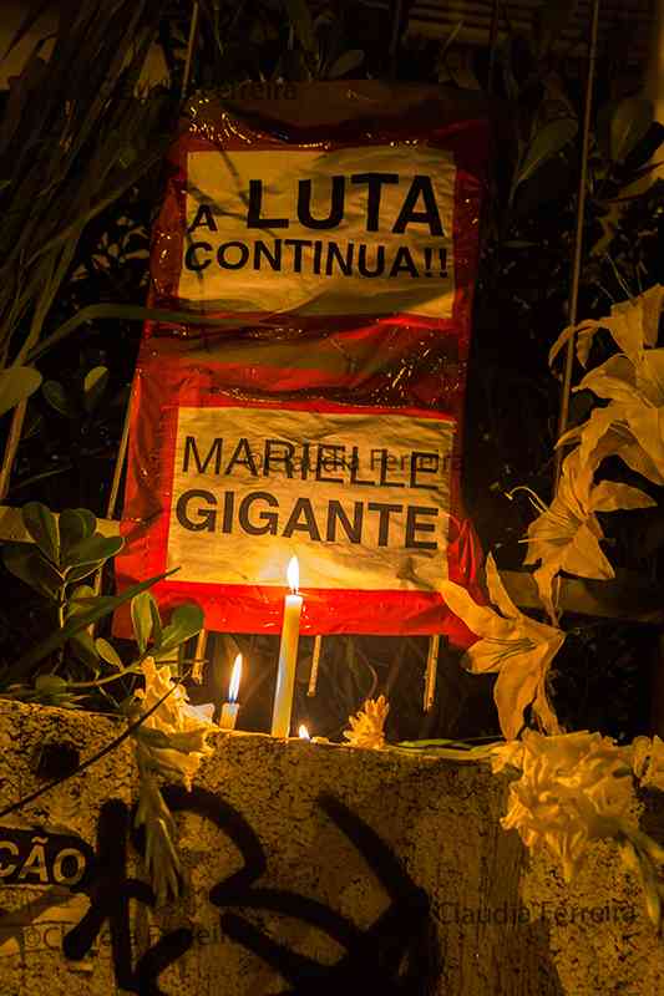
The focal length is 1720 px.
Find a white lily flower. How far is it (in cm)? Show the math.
Position in the image: (508, 651)
Endpoints: (487, 558), (550, 732)
Size in the image = sqrt((550 - 487)^2 + (732 - 558)^2) = 185 px
Real size ≈ 16.5 cm
Distance = focal length * real size / size in the image = 1720 * 16.5 / 185 = 153.4 cm
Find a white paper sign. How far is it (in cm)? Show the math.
Position in the image: (310, 497)
Endpoints: (173, 494), (447, 502)
Size in the image = sqrt((447 - 173)^2 + (502 - 494)^2) = 274 px
Real size ≈ 29.0 cm
Distance = focal length * real size / size in the image = 1720 * 29.0 / 274 = 182.0 cm
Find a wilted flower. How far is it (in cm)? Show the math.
Position in the image: (167, 760)
Endpoints: (160, 902), (170, 667)
Size in the image = sqrt((170 - 160)^2 + (902 - 667)^2) = 235 px
Real size ≈ 21.2 cm
Distance = focal length * real size / size in the image = 1720 * 21.2 / 235 = 155.2 cm
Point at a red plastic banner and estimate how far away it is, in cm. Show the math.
Position in the image: (313, 360)
Endpoints: (278, 629), (338, 86)
Size in the image = sqrt((338 - 278)^2 + (629 - 86)^2) = 546 px
Real size ≈ 58.4 cm
Distance = focal length * real size / size in the image = 1720 * 58.4 / 546 = 184.0 cm
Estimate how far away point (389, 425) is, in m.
1.829
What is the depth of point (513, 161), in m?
1.936
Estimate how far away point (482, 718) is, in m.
2.029
